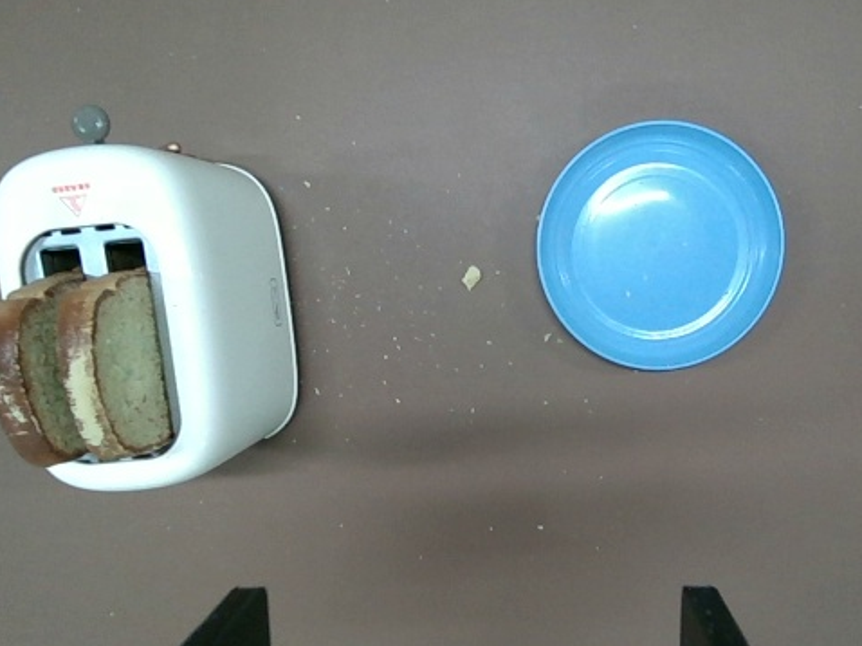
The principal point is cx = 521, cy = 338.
What are the components, in centimeters, of the vector that starts at the fingertips and ends at the toaster? Use camera axes x right, y down, z forward.

(-25.0, -14.2, 26.6)

Find the displacement vector from the gripper fingertips to the bread slice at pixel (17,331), in centimeters, with components along the camera axes, x right, y down, z forward.

(-26.3, -6.6, 21.2)

